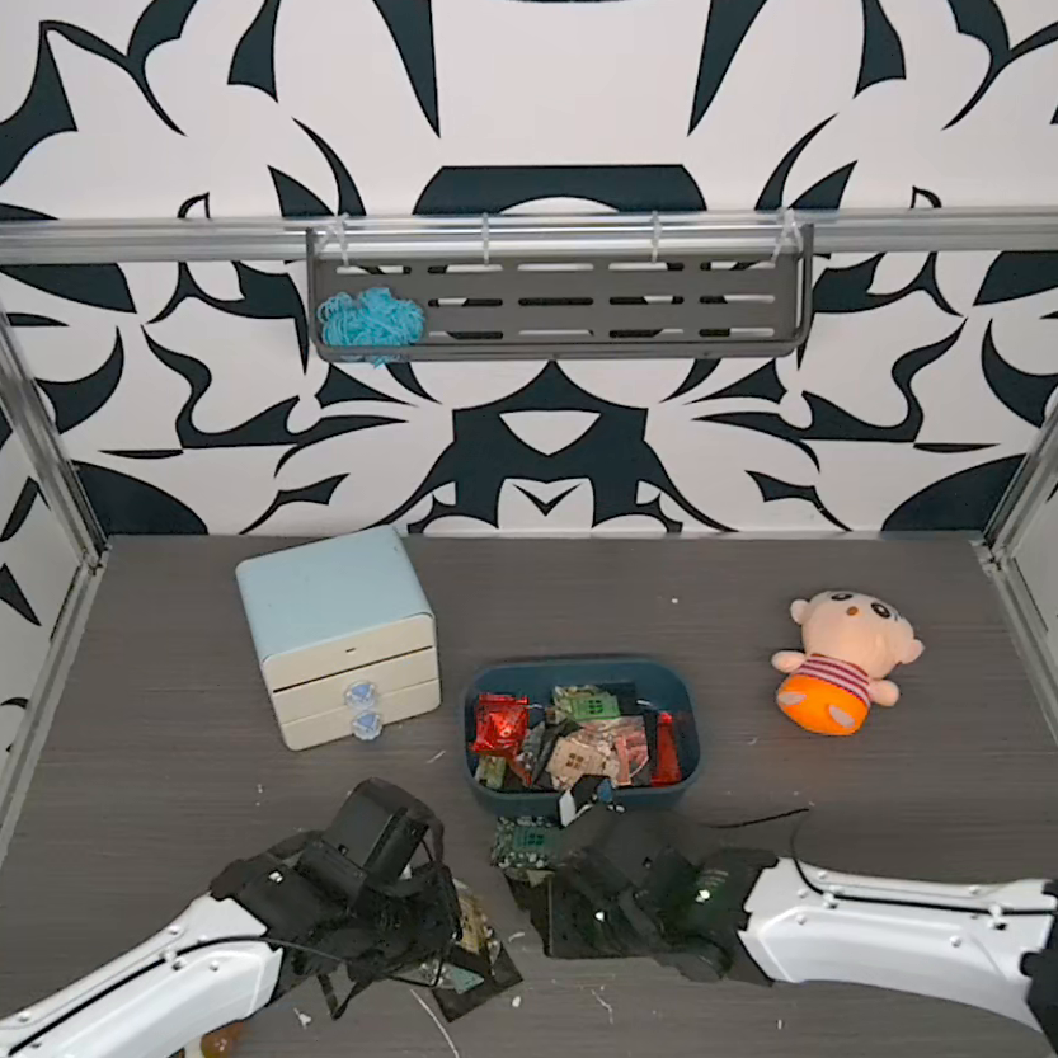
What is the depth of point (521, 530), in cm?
124.9
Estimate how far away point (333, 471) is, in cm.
118.8
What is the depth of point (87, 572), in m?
1.262
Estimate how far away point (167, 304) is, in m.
1.016
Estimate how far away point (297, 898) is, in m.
0.601
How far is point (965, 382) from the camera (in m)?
1.093
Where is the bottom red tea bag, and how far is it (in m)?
(666, 774), 0.997 m
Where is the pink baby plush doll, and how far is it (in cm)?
(854, 643), 102.5 cm
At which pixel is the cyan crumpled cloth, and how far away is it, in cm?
(370, 324), 92.1 cm
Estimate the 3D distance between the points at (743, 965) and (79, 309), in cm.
90.1
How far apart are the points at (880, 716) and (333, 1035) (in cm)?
62.8
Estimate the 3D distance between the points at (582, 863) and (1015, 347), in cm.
79.4
